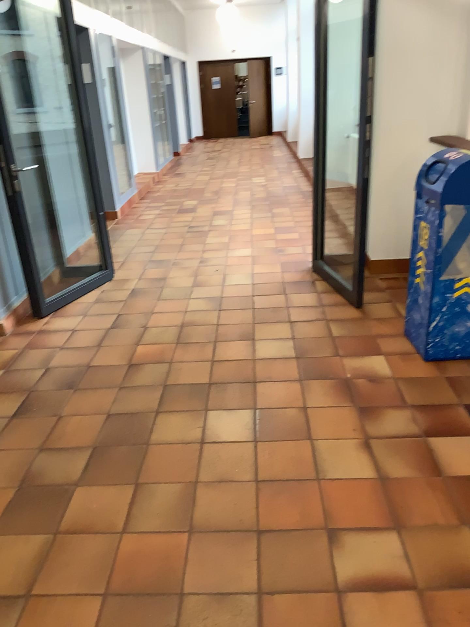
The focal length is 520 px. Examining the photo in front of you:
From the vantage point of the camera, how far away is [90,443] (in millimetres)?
2371

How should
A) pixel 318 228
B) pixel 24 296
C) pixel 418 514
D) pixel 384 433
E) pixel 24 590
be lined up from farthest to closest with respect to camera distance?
pixel 318 228, pixel 24 296, pixel 384 433, pixel 418 514, pixel 24 590

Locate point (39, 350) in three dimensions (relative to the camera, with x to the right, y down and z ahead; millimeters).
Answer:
(-1220, 273, 3258)

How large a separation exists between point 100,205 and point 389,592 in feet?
11.7

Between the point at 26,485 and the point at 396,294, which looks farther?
the point at 396,294

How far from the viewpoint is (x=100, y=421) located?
2523 millimetres

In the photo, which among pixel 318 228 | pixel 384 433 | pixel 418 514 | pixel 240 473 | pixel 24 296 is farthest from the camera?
pixel 318 228

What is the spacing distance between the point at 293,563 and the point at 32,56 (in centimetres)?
412

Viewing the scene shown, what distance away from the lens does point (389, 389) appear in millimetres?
2635

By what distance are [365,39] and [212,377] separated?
6.85 feet

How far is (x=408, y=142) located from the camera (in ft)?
12.6

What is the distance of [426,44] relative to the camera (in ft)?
11.8

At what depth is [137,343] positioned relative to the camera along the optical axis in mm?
3271

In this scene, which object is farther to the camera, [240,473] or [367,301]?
[367,301]

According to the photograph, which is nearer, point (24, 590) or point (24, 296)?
point (24, 590)

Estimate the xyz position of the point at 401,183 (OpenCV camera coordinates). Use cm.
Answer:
(128, -94, 398)

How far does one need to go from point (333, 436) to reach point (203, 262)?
2.62 meters

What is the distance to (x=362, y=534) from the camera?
180cm

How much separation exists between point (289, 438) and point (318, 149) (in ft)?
8.31

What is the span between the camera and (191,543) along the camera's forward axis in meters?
1.82

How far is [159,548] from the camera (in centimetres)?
181

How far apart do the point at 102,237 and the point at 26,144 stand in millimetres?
944

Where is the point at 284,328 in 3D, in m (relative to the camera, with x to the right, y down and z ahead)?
(0.32, 0.14, 3.34)
